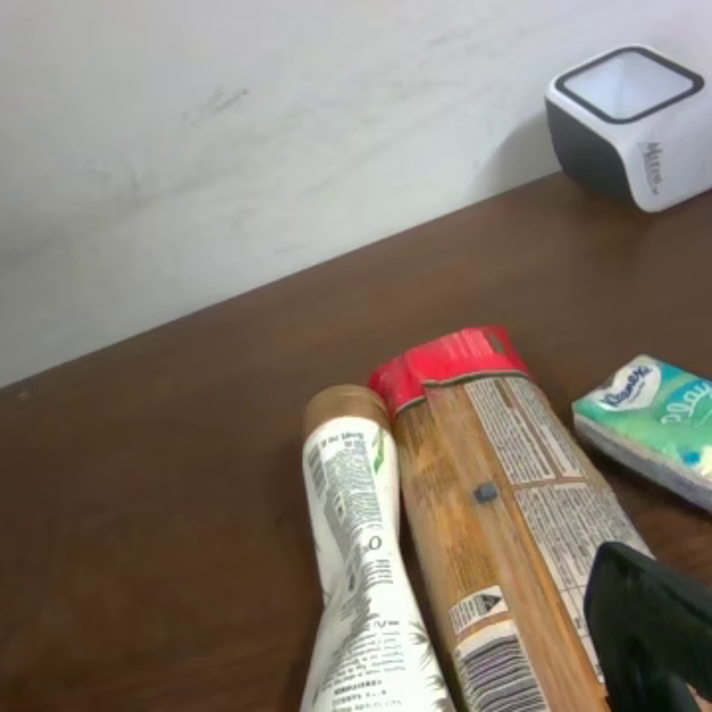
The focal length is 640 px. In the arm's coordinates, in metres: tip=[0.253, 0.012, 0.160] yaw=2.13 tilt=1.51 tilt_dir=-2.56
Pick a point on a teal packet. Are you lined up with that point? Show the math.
Teal packet: pixel (699, 434)
Spot straight below the gripper: below the picture
Offset right in the picture ≈ 0.126 m
Offset up in the picture ≈ 0.139 m
Picture right, in the arm's axes = (cos(yaw), sin(yaw)) = (cos(2.13), sin(2.13)) = (-0.531, 0.848)
Picture up, in the arm's axes = (-sin(yaw), cos(yaw)) = (-0.848, -0.531)
Move = offset right × picture right + offset up × picture up = 0.126 × (-0.531, 0.848) + 0.139 × (-0.848, -0.531) = (-0.185, 0.033) m
New position = tip + move = (0.253, 0.012) + (-0.185, 0.033) = (0.068, 0.045) m
Distance to move = √((-0.185)² + 0.033²) = 0.188 m
Lined up (within 0.02 m)? 0.188 ≥ 0.02, so no
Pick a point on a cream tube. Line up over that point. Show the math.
Cream tube: pixel (374, 663)
Spot straight below the gripper: below the picture
Offset right in the picture ≈ -0.015 m
Offset up in the picture ≈ 0.071 m
Picture right, in the arm's axes = (cos(yaw), sin(yaw)) = (cos(2.13), sin(2.13)) = (-0.531, 0.848)
Picture up, in the arm's axes = (-sin(yaw), cos(yaw)) = (-0.848, -0.531)
Move = offset right × picture right + offset up × picture up = -0.015 × (-0.531, 0.848) + 0.071 × (-0.848, -0.531) = (-0.052, -0.050) m
New position = tip + move = (0.253, 0.012) + (-0.052, -0.050) = (0.201, -0.038) m
Distance to move = √((-0.052)² + (-0.050)²) = 0.072 m
Lined up before the move (within 0.02 m)? 0.072 ≥ 0.02, so no
